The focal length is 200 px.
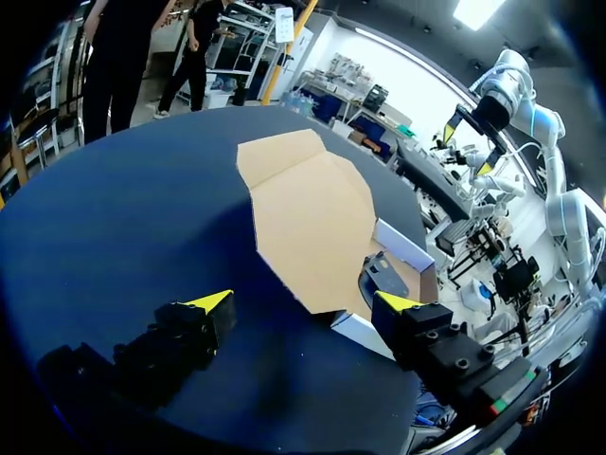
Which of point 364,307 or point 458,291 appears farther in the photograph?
point 458,291

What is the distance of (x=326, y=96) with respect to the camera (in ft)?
12.730

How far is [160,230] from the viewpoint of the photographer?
7.16 inches

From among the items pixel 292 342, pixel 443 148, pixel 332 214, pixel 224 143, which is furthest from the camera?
pixel 443 148

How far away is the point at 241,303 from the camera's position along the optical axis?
0.173m

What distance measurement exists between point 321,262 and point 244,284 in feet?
0.269

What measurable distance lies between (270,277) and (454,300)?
2.371 metres

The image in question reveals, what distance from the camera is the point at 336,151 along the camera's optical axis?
0.584 metres

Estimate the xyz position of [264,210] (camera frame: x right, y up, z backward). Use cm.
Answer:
(-3.1, 0.9, -15.3)

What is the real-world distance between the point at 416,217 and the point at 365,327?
444 mm

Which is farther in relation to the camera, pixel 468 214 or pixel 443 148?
pixel 443 148

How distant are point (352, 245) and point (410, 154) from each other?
5.354ft

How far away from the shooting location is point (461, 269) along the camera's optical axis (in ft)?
6.614

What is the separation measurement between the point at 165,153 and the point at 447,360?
40.0 centimetres

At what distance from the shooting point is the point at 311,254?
165 millimetres

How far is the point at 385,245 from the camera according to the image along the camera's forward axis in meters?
0.330

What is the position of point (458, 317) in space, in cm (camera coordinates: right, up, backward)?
(165.6, -101.9, -149.0)

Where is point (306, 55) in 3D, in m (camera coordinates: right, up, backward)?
(0.038, 3.768, -3.360)

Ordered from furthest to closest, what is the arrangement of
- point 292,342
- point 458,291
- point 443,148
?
point 458,291 → point 443,148 → point 292,342

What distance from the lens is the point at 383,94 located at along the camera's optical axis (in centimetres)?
340.0

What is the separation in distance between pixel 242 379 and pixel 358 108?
184.32 inches

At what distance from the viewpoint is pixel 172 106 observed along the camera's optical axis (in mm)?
2053
